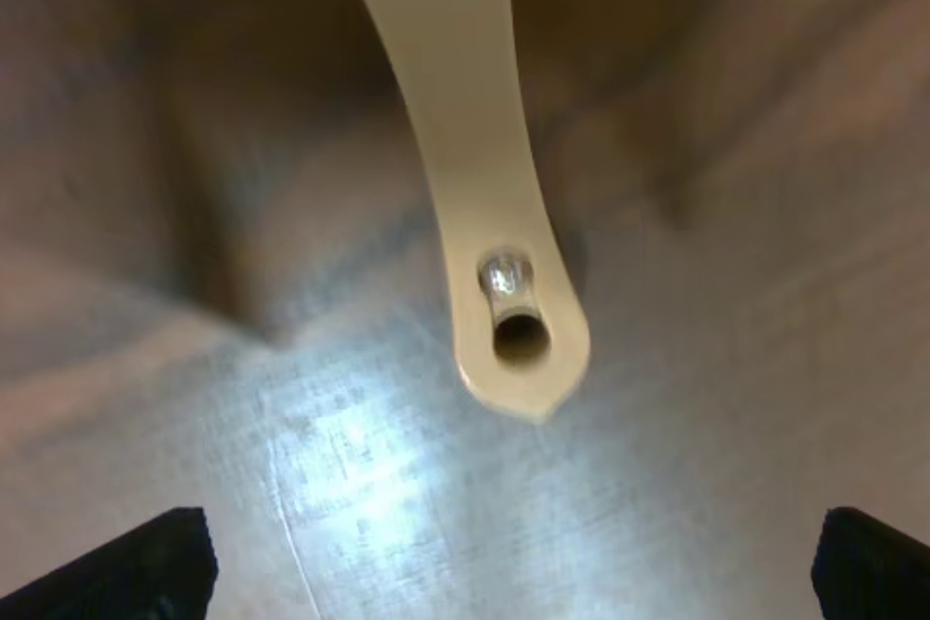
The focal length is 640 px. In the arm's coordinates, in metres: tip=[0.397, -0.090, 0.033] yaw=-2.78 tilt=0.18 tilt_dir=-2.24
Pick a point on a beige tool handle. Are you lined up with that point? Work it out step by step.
Beige tool handle: at (443, 18)
Where the gripper would land: (478, 424)
Error right in the picture: about -0.006 m
Error up in the picture: about 0.077 m
Picture right, in the arm's axes = (cos(yaw), sin(yaw)) = (cos(-2.78), sin(-2.78)) = (-0.935, -0.354)
Picture up, in the arm's axes = (-sin(yaw), cos(yaw)) = (0.354, -0.935)
Move = error right * picture right + error up * picture up = -0.006 * (-0.935, -0.354) + 0.077 * (0.354, -0.935) = (0.033, -0.070) m
Target = tip + move = (0.397, -0.090) + (0.033, -0.070) = (0.430, -0.160) m
Length of the move = sqrt(0.033^2 + (-0.070)^2) = 0.077 m
Lined up (within 0.02 m)? 0.077 >= 0.02, so no
